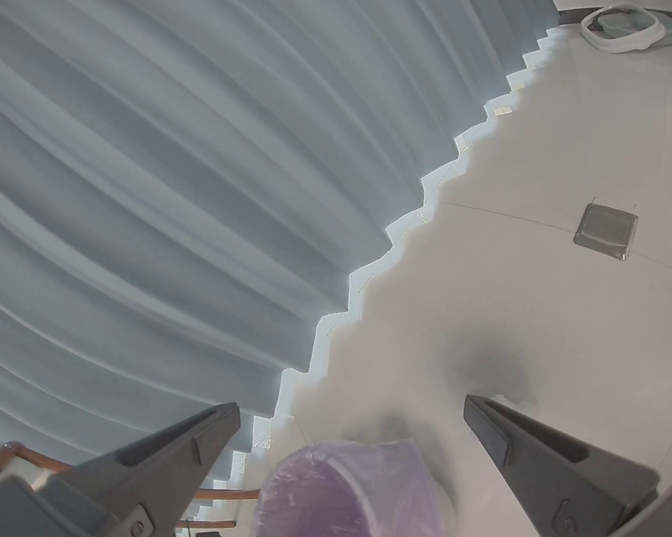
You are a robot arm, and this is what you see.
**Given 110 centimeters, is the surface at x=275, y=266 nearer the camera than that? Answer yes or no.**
yes

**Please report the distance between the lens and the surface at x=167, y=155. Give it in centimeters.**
42.1 centimeters from the camera.

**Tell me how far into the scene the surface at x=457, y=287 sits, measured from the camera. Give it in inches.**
Maybe 19.8 inches.

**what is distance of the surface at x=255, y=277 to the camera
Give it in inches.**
Looks like 24.3 inches.

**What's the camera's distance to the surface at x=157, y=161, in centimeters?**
The surface at x=157, y=161 sits about 39.9 centimeters away.

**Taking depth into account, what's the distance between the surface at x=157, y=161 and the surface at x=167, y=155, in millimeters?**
Approximately 31 millimeters.

